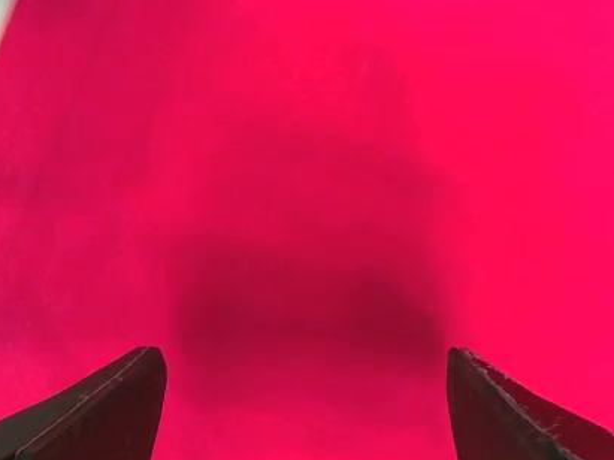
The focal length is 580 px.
What's the depth to point (120, 436)? Roughly is fine.
=> about 116 mm
What's the depth to point (197, 414)? Roughly is fine.
=> about 174 mm
What's the depth to point (12, 287)? Roughly is fine.
=> about 166 mm
What's the depth to point (2, 202)? Roughly is fine.
=> about 160 mm
What's the depth to point (202, 432)? Roughly is fine.
=> about 176 mm
What's the depth to point (577, 288)? Roughly is fine.
=> about 159 mm
In this picture, how far from the camera is point (592, 233)? Roughly is fine.
=> about 155 mm
